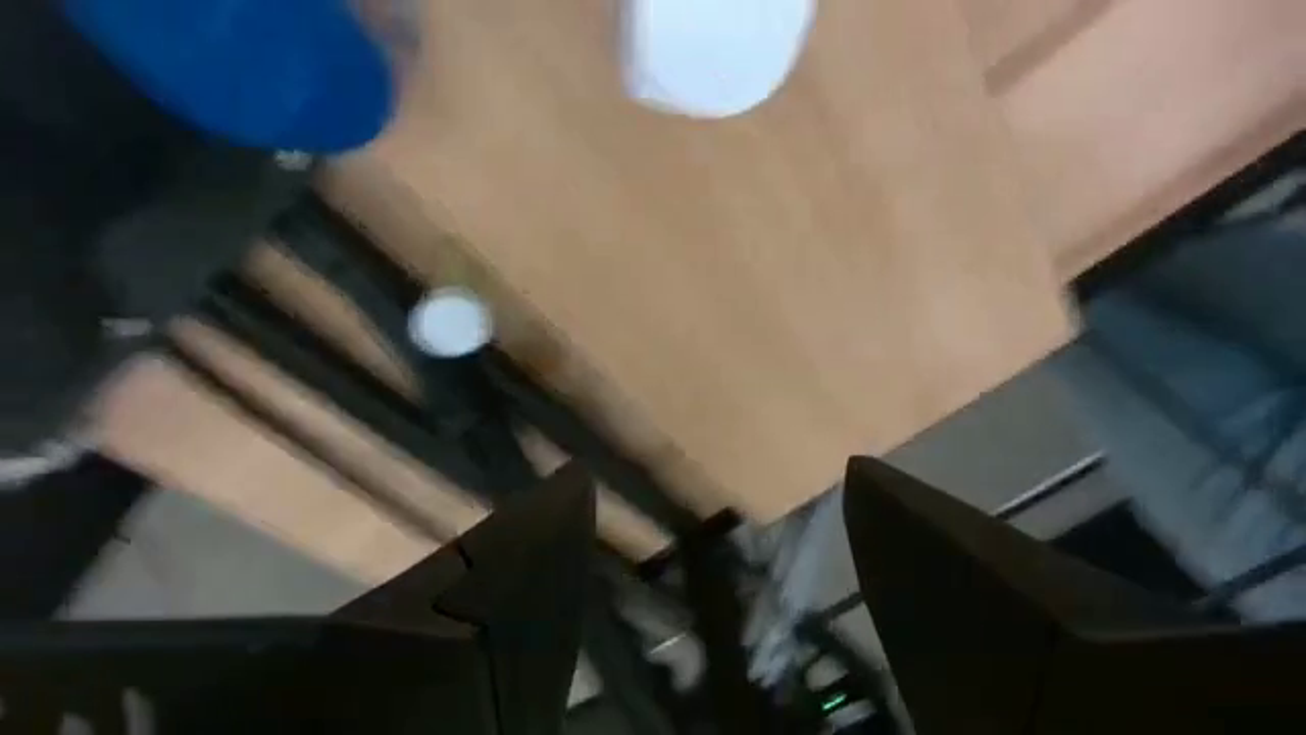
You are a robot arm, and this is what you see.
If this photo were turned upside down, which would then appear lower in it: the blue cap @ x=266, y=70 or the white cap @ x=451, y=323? the blue cap
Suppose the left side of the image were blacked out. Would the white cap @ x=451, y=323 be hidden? yes
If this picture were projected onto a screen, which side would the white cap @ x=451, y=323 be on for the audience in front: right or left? left
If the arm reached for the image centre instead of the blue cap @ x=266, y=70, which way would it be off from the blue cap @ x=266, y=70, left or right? right
